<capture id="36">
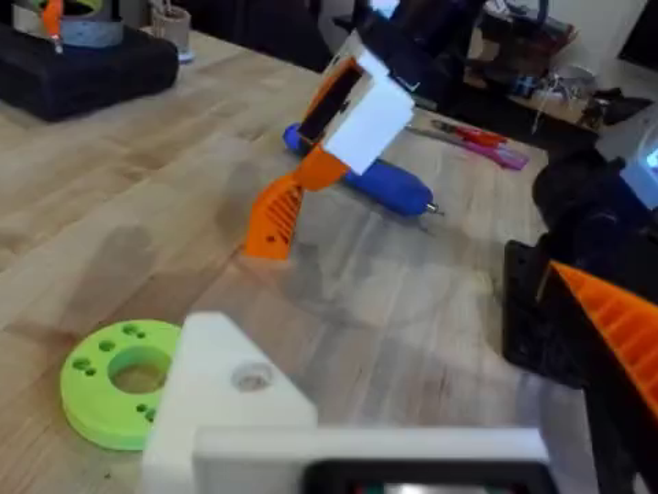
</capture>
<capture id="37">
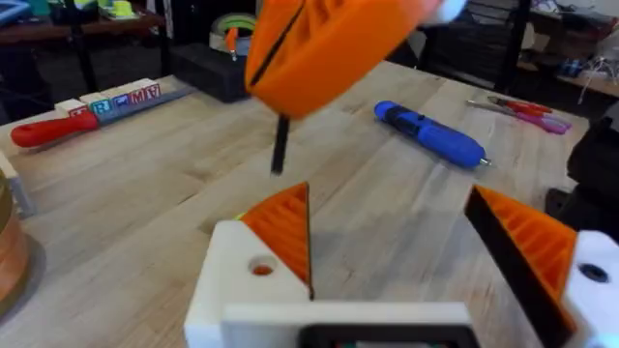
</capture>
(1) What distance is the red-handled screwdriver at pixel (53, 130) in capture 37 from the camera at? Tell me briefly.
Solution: 0.474m, roughly.
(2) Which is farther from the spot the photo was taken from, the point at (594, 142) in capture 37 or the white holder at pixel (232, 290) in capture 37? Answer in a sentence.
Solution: The farther one is the point at (594, 142) in capture 37.
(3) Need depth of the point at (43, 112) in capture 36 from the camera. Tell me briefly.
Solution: Approximately 0.550m.
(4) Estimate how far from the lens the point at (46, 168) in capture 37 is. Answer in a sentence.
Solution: I'd say 0.443m.
